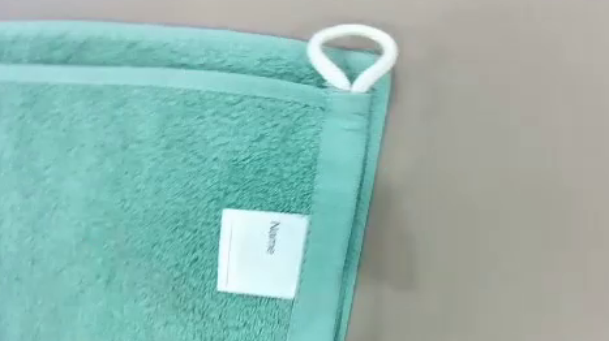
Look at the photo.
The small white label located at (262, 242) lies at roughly 18.6 cm from the camera.
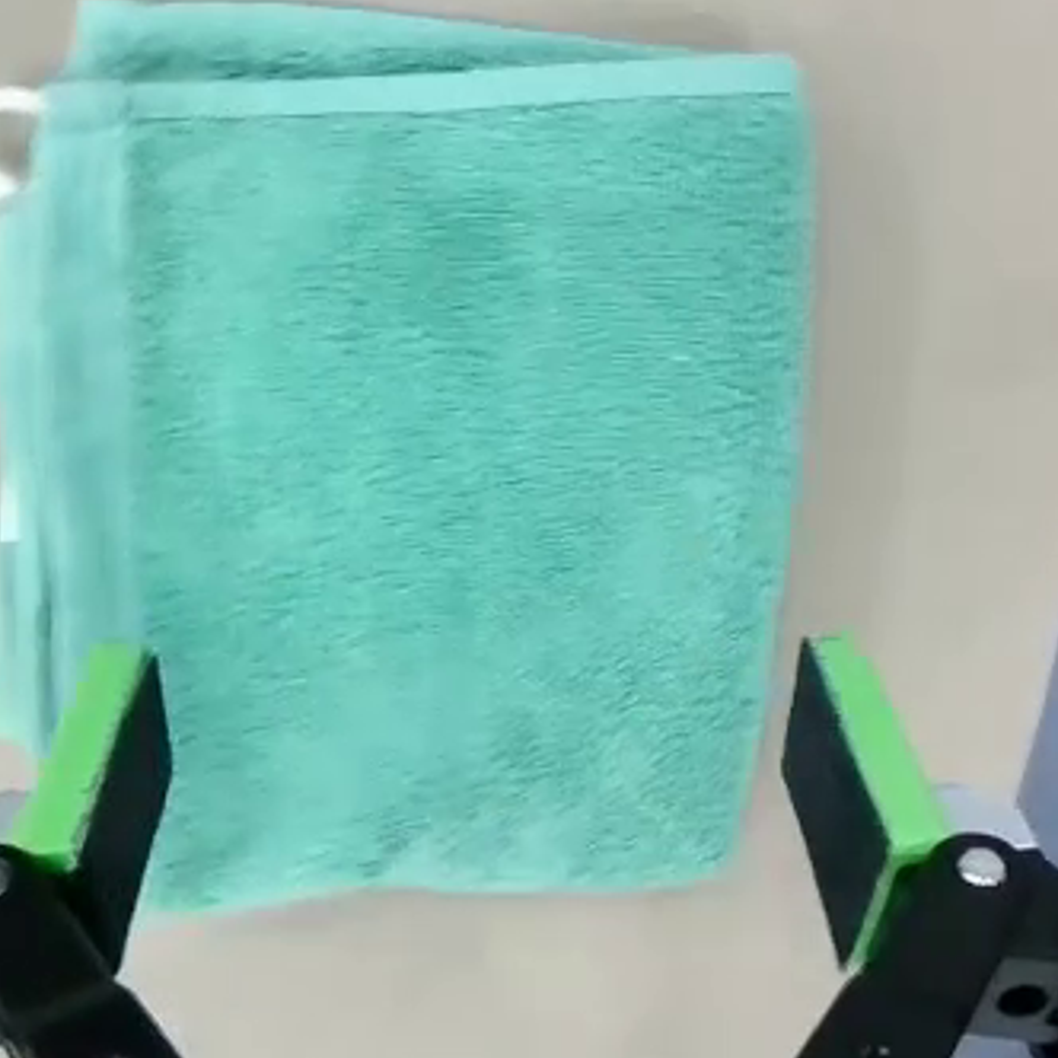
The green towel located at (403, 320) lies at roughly 24.1 cm from the camera.
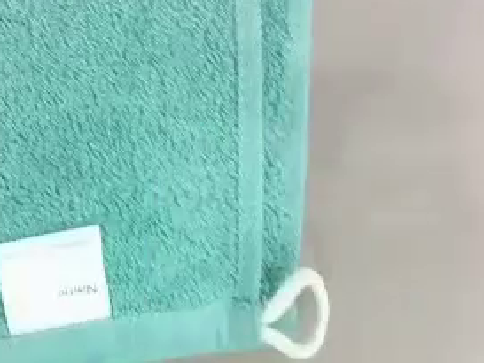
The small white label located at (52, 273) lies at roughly 19.6 cm from the camera.
